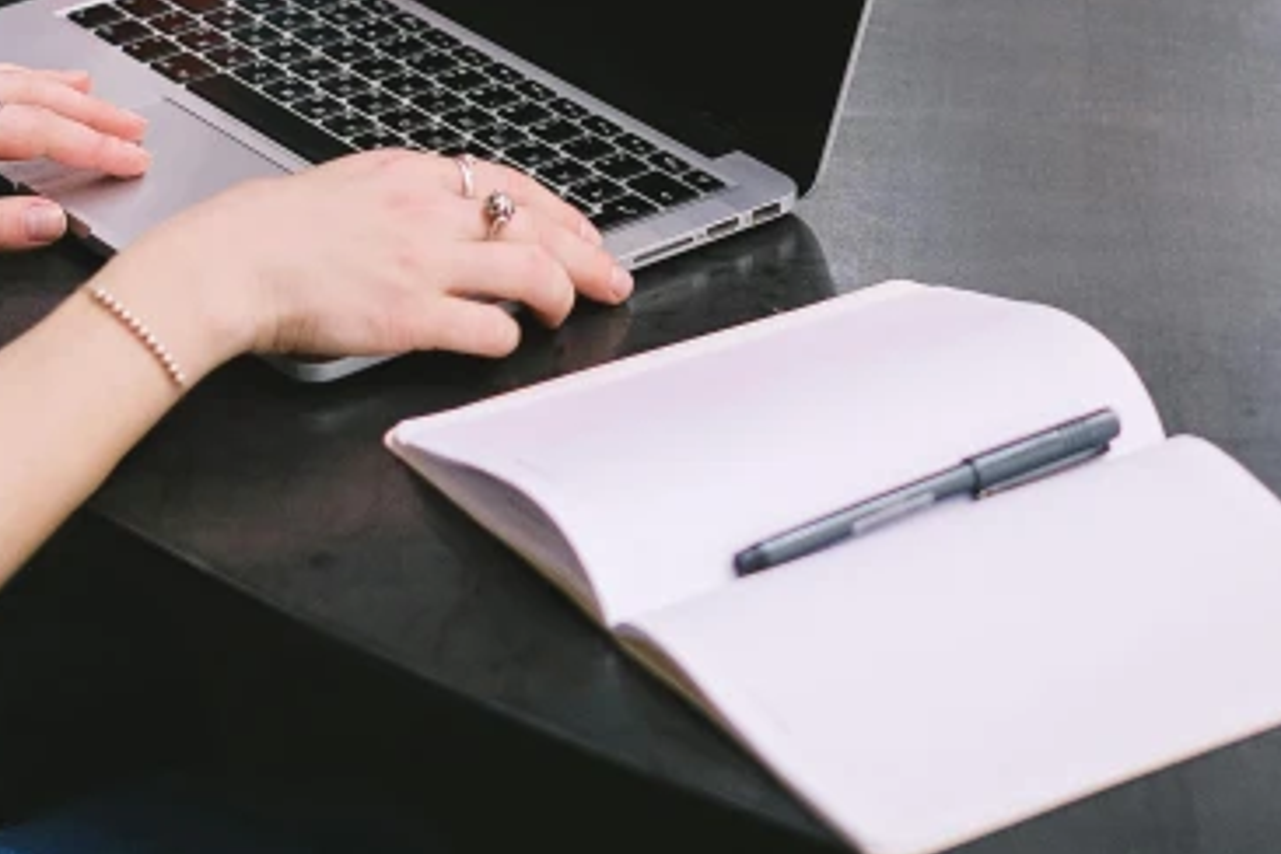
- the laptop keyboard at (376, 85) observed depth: 1.69 m
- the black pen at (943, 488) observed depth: 1.48 m
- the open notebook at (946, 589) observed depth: 1.44 m
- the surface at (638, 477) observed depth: 1.46 m
